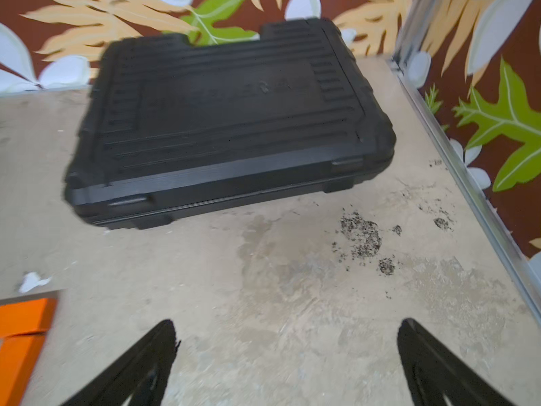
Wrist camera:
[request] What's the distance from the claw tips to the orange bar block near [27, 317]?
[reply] The orange bar block near [27, 317] is located 29.7 cm from the end effector's fingertips.
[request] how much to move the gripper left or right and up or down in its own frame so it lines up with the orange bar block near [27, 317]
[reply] The alignment correction needed for the orange bar block near [27, 317] in the gripper frame is 26.0 cm left and 11.1 cm down.
